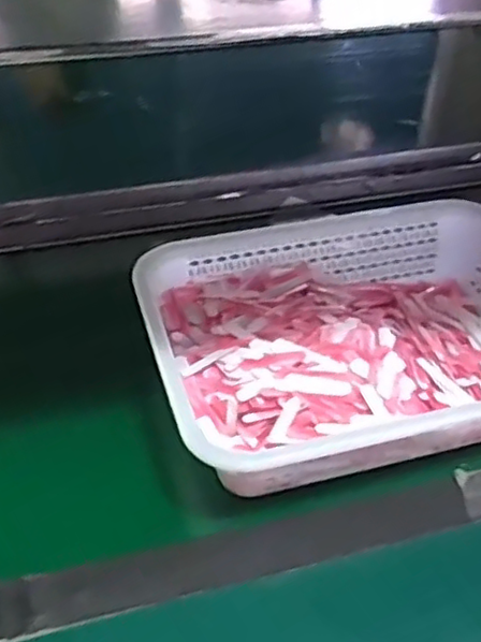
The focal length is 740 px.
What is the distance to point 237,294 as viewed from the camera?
26.08 inches

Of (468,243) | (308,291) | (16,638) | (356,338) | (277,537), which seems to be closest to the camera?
(16,638)

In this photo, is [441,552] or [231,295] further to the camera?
[231,295]

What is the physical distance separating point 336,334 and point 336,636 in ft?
0.768

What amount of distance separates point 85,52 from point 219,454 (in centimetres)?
92.7

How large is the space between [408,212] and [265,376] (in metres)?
0.257

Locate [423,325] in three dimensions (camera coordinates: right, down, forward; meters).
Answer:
(0.172, 0.005, 0.690)

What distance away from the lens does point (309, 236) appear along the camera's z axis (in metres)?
0.712

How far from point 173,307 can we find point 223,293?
4.7 cm

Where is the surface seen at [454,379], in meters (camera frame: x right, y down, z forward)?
(0.187, 0.051, 0.636)

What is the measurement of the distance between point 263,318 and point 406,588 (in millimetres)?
246

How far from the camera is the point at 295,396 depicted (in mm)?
550

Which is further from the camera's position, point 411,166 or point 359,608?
point 411,166

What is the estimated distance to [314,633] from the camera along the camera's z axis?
49.0cm

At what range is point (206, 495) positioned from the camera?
1.873 ft

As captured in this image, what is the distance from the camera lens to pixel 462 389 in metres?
0.618

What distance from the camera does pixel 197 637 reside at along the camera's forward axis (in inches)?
18.97

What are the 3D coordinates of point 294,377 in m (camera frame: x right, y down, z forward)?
(0.042, 0.044, 0.571)

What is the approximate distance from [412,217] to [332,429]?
28.3cm

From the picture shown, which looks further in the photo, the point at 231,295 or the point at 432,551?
the point at 231,295

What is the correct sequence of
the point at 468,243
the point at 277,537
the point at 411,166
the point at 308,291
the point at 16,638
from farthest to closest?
the point at 411,166 > the point at 468,243 > the point at 308,291 > the point at 277,537 > the point at 16,638

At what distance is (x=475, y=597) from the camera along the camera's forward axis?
502 mm

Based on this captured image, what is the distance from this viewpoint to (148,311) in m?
0.608
